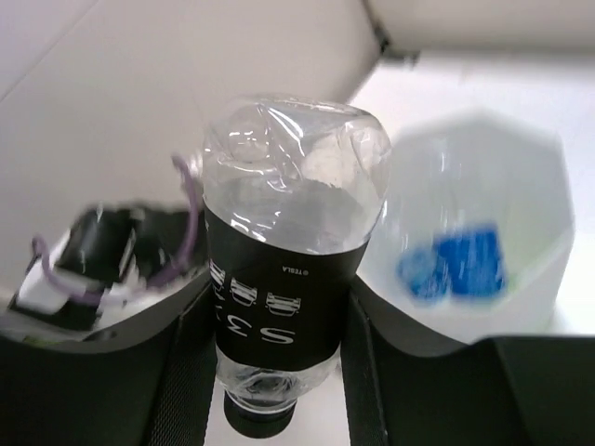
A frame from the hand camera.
How much distance lies between the spot at <543, 19> and the spot at <313, 225>, point to point in cm? Tell me briefly.
About 80 cm.
Please report the distance between the lens and the spot at <472, 413>. I need it in cm. Tell me briefly.
Somewhere near 4 cm.
In terms of distance from the camera, by what margin does the spot at <96, 162> exceed the spot at <318, 334> in cm? Answer in a sentence.
The spot at <96, 162> is farther by 59 cm.
Looking at this photo, what's the depth of the spot at <543, 19> in cm? Tell me briefly.
Depth: 65 cm.
The spot at <458, 131> and the spot at <347, 72>: how much farther off is the second one in cm? Answer in a sentence.
Depth difference is 60 cm.
Distance from the spot at <472, 413> to the spot at <318, 334> in cm? Answer in a sentence.
The distance is about 8 cm.
